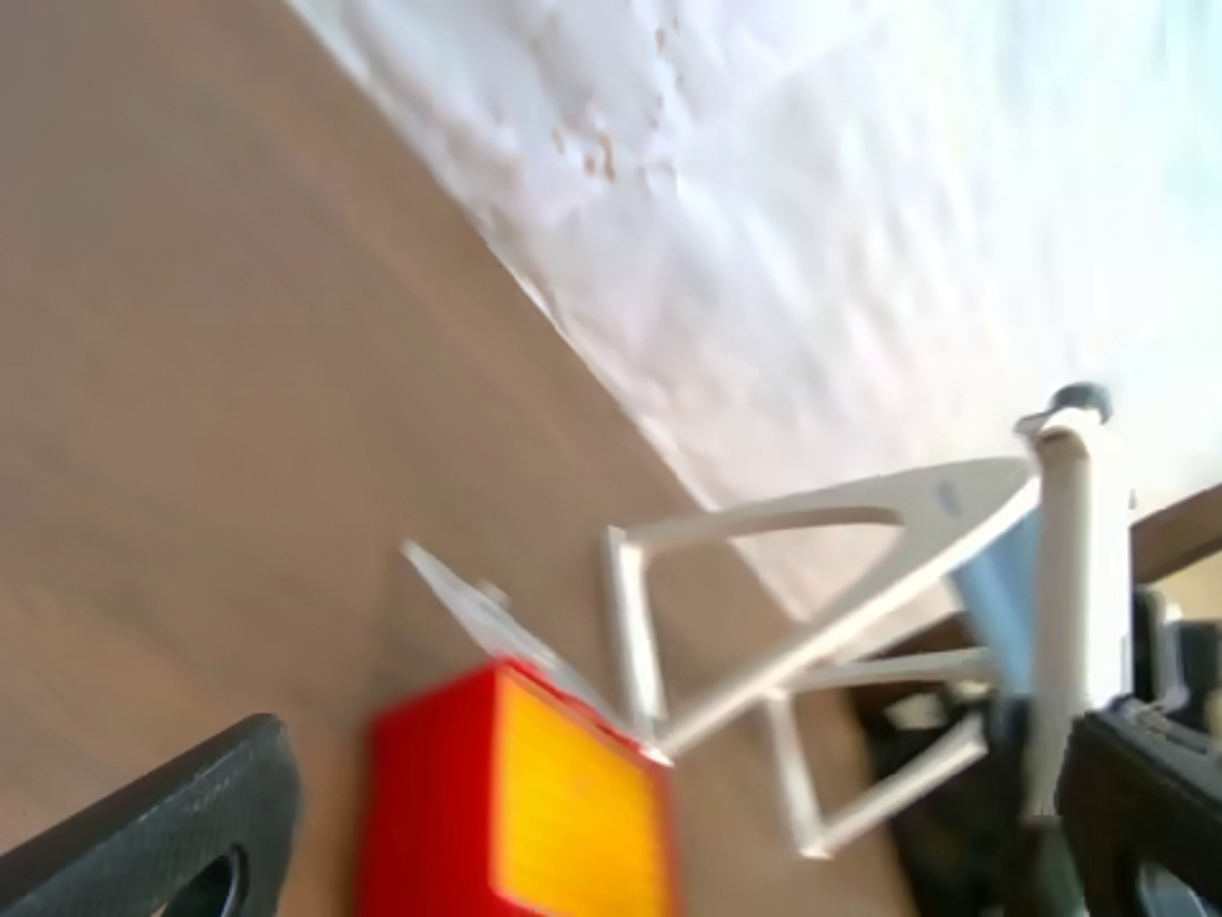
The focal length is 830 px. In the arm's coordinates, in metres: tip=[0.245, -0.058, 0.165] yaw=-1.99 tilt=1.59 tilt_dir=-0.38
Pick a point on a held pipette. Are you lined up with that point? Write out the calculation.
Held pipette: at (1080, 587)
Where the gripper would land if lowered vertically: left of the picture
Offset right in the picture ≈ 0.105 m
Offset up in the picture ≈ 0.136 m
Picture right, in the arm's axes = (cos(yaw), sin(yaw)) = (cos(-1.99), sin(-1.99)) = (-0.407, -0.913)
Picture up, in the arm's axes = (-sin(yaw), cos(yaw)) = (0.913, -0.407)
Move = offset right × picture right + offset up × picture up = 0.105 × (-0.407, -0.913) + 0.136 × (0.913, -0.407) = (0.081, -0.151) m
New position = tip + move = (0.245, -0.058) + (0.081, -0.151) = (0.326, -0.209) m
Length of the move = √(0.081² + (-0.151)²) = 0.171 m
Lined up (within 0.02 m)? 0.171 ≥ 0.02, so no
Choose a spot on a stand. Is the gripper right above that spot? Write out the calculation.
Stand: at (831, 612)
Where the gripper would land if lowered vertically: left of the picture
Offset right in the picture ≈ 0.215 m
Offset up in the picture ≈ 0.330 m
Picture right, in the arm's axes = (cos(yaw), sin(yaw)) = (cos(-1.99), sin(-1.99)) = (-0.407, -0.913)
Picture up, in the arm's axes = (-sin(yaw), cos(yaw)) = (0.913, -0.407)
Move = offset right × picture right + offset up × picture up = 0.215 × (-0.407, -0.913) + 0.330 × (0.913, -0.407) = (0.214, -0.331) m
New position = tip + move = (0.245, -0.058) + (0.214, -0.331) = (0.459, -0.389) m
Length of the move = √(0.214² + (-0.331)²) = 0.394 m
Lined up (within 0.02 m)? 0.394 ≥ 0.02, so no
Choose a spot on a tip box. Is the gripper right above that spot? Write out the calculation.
Tip box: at (510, 803)
Where the gripper would land if lowered vertically: left of the picture
Offset right in the picture ≈ 0.095 m
Offset up in the picture ≈ 0.119 m
Picture right, in the arm's axes = (cos(yaw), sin(yaw)) = (cos(-1.99), sin(-1.99)) = (-0.407, -0.913)
Picture up, in the arm's axes = (-sin(yaw), cos(yaw)) = (0.913, -0.407)
Move = offset right × picture right + offset up × picture up = 0.095 × (-0.407, -0.913) + 0.119 × (0.913, -0.407) = (0.070, -0.135) m
New position = tip + move = (0.245, -0.058) + (0.070, -0.135) = (0.315, -0.193) m
Length of the move = √(0.070² + (-0.135)²) = 0.152 m
Lined up (within 0.02 m)? 0.152 ≥ 0.02, so no
